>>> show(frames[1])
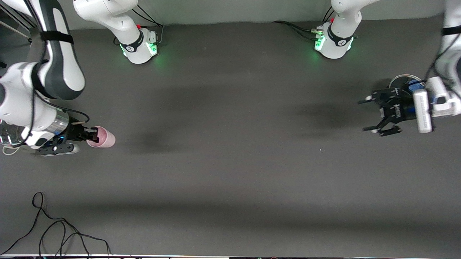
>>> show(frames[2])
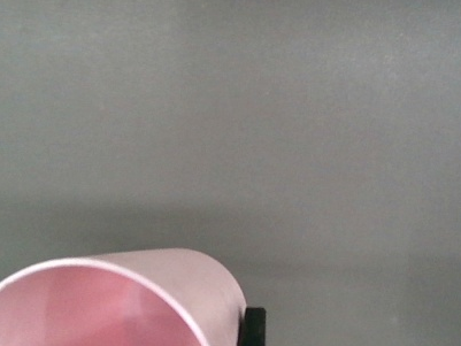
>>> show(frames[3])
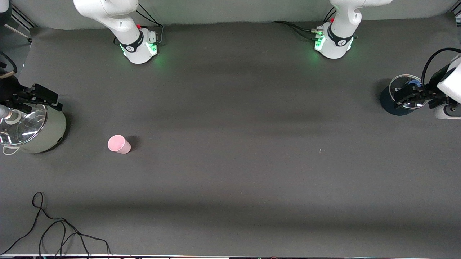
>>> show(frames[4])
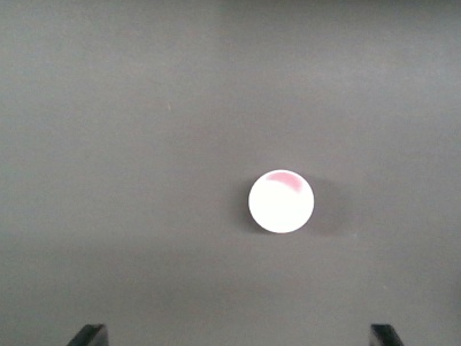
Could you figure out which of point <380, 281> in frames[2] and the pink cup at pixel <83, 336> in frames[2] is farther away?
point <380, 281> in frames[2]
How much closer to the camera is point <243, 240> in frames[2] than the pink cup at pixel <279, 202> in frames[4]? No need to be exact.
19 cm
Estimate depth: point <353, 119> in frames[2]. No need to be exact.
36 cm
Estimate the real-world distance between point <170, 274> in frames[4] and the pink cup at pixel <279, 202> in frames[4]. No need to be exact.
20 cm
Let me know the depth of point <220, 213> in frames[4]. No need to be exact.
63 cm
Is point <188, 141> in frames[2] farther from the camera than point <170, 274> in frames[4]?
no
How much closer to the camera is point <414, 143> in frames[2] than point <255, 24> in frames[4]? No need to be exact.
24 cm
